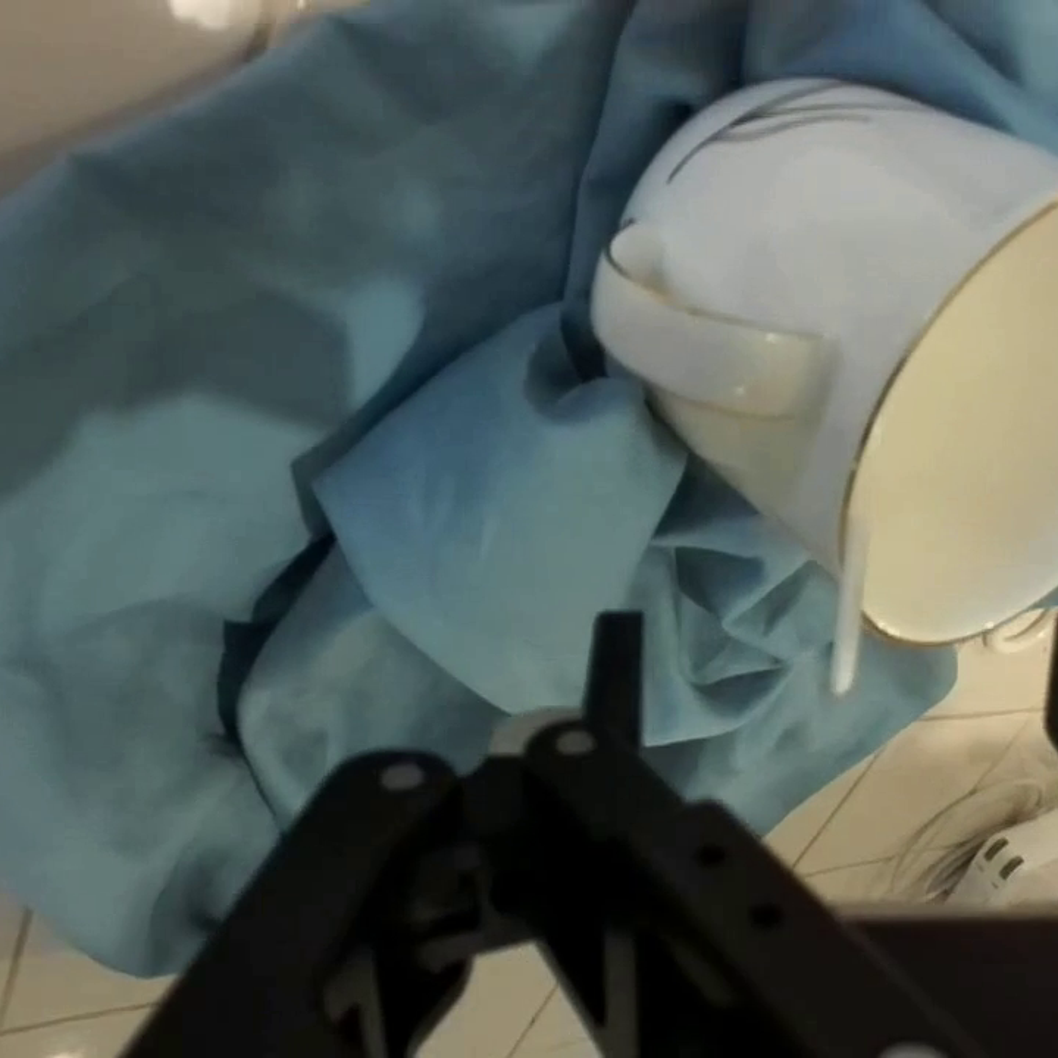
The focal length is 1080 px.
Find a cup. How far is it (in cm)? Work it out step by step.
Pixel: (830, 206)
Edges: (834, 572), (959, 119)
Span in pixels = √((959 − 834)² + (572 − 119)²) = 470 px
Physical span ≈ 7.9 cm
Depth = focal length × physical span ÷ span in pixels = 1080 × 7.9 ÷ 470 = 18.2 cm
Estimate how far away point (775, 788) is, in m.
0.372
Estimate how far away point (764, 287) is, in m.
0.176
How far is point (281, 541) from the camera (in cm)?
22.5
